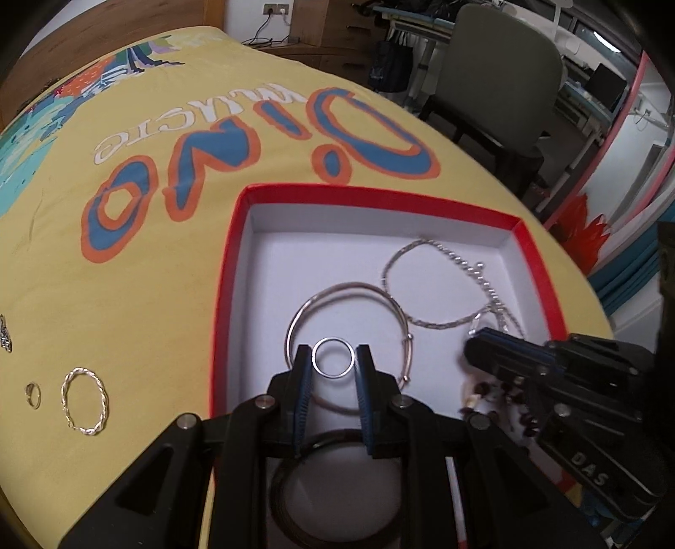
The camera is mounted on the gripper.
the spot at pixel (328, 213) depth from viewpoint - 15.5 centimetres.
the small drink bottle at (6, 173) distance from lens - Not visible.
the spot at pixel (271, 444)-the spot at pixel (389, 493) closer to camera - The spot at pixel (271, 444).
